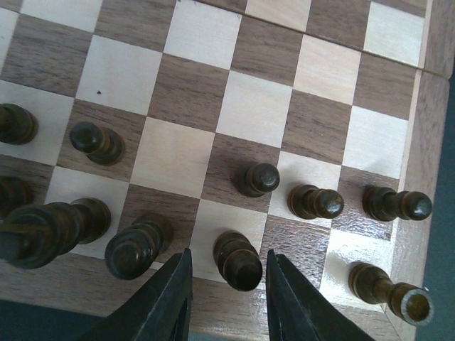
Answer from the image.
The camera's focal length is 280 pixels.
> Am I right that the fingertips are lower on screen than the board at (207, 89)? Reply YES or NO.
YES
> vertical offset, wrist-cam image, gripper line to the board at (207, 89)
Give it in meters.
up 0.051
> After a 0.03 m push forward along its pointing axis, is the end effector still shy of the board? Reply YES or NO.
YES
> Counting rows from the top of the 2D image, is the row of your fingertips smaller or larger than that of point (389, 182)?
larger
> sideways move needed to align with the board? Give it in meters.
left 0.011
